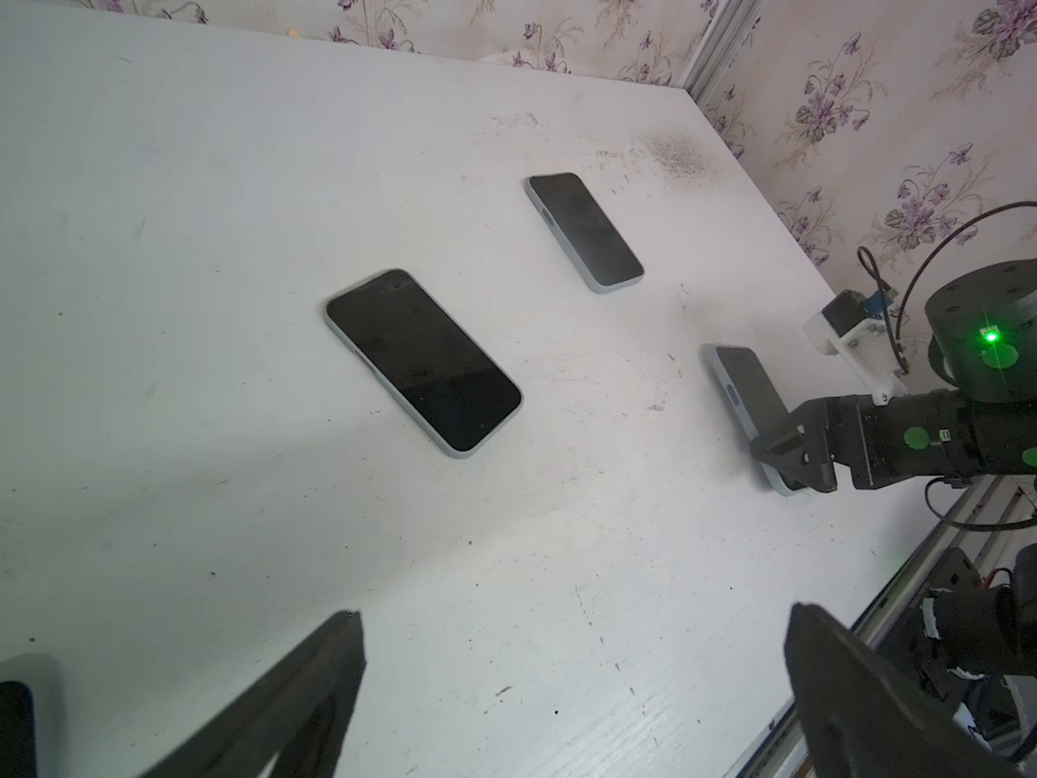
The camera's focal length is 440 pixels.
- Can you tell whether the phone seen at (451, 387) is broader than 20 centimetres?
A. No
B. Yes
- A.
